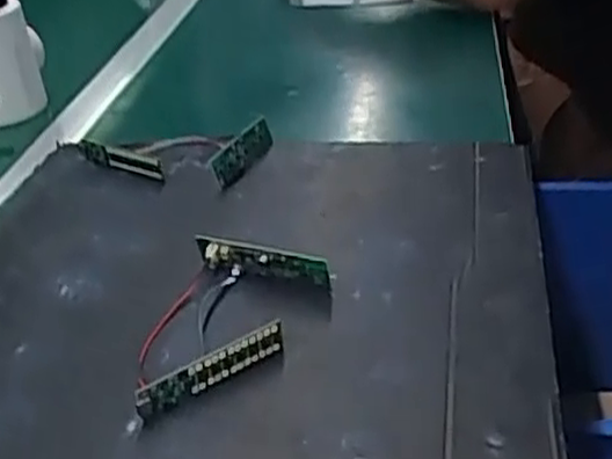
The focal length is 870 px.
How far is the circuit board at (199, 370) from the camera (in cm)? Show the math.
Endpoints: (135, 408), (282, 332)
Real size ≈ 8.0 cm
Size in pixels = √((282 − 135)² + (408 − 332)²) = 165 px
Depth = focal length × real size / size in pixels = 870 × 8.0 / 165 = 42.2 cm
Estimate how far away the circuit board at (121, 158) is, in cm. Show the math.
Endpoints: (77, 147), (164, 171)
Real size ≈ 6.5 cm
Size in pixels = √((164 − 77)² + (171 − 147)²) = 90 px
Depth = focal length × real size / size in pixels = 870 × 6.5 / 90 = 62.8 cm
